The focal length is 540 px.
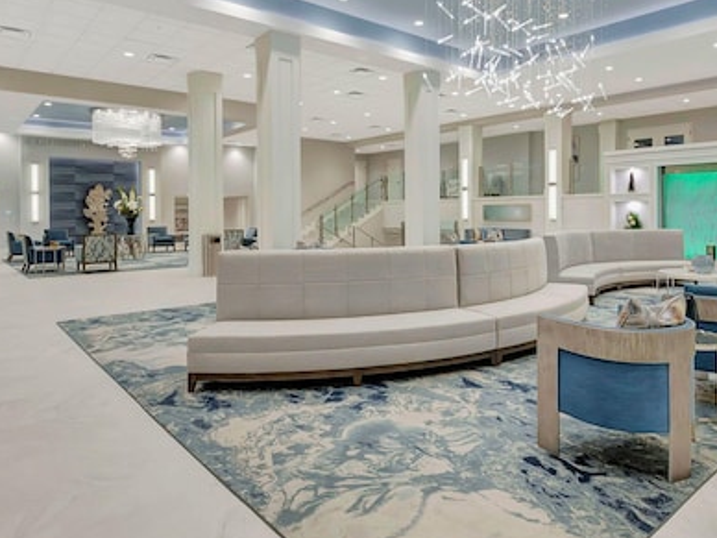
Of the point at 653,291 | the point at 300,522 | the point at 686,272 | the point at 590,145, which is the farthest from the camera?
the point at 590,145

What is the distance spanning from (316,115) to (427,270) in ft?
40.2

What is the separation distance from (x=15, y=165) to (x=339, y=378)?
19103 mm

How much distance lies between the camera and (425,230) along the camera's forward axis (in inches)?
411

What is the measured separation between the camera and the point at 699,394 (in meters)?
3.74

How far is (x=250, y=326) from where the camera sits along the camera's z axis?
4.18 meters

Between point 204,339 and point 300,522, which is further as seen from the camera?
point 204,339

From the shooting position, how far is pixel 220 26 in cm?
786

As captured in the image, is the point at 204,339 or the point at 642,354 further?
the point at 204,339

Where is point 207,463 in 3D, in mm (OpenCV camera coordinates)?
(-757, 977, 2937)

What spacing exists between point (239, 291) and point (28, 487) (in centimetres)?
193

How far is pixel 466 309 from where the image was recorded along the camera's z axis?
4.71 m

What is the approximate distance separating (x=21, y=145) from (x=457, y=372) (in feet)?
64.0

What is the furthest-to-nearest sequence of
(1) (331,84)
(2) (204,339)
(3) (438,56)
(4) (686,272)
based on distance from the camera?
(1) (331,84)
(3) (438,56)
(4) (686,272)
(2) (204,339)

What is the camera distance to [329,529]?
230cm

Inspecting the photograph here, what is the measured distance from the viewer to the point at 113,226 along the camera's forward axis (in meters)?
20.9

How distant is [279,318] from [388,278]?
94cm

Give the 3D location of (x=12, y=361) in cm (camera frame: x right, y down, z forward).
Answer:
(-304, 79, 511)

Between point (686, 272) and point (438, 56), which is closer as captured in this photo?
point (686, 272)

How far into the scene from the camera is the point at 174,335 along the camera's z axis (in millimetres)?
5969

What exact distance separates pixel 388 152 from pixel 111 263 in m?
13.4

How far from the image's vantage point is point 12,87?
37.2ft

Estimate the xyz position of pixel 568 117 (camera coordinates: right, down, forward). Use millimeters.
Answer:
(5611, -4052, 13784)
